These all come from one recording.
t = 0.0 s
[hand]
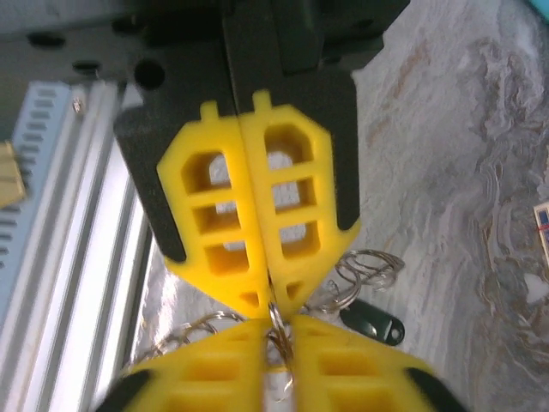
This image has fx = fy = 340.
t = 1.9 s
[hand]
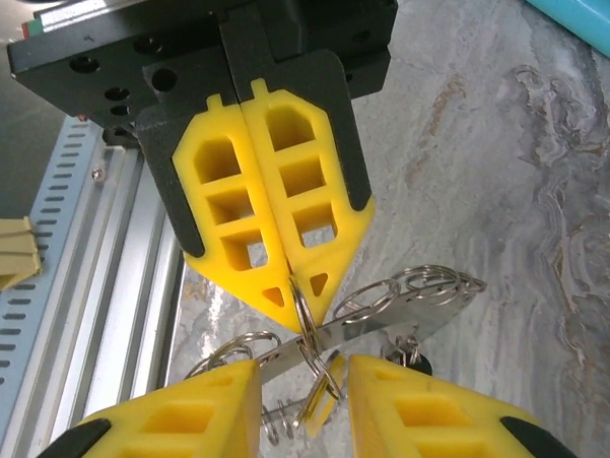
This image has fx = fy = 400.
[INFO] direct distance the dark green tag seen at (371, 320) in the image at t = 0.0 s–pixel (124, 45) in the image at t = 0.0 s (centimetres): 22.3
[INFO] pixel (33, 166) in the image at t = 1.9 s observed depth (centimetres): 34.3
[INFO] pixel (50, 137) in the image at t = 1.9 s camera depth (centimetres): 35.6
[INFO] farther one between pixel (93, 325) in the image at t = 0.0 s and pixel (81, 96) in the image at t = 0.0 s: pixel (81, 96) in the image at t = 0.0 s
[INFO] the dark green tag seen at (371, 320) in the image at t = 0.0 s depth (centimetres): 23.4
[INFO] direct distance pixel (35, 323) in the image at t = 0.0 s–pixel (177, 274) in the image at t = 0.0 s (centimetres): 23.2
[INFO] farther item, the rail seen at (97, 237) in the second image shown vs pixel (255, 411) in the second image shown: rail seen at (97, 237) in the second image shown
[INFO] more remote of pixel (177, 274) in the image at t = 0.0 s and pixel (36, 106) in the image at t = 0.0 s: pixel (36, 106) in the image at t = 0.0 s
